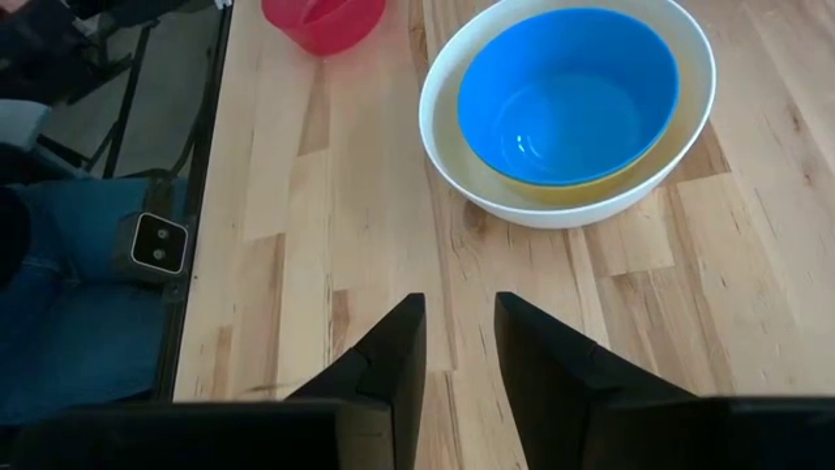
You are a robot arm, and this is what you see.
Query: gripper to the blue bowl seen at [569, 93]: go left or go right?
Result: Should be right.
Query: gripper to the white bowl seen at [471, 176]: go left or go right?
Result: Should be right.
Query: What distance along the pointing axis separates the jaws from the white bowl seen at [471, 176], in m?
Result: About 0.146 m.
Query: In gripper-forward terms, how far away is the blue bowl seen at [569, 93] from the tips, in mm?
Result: About 198 mm along the axis.
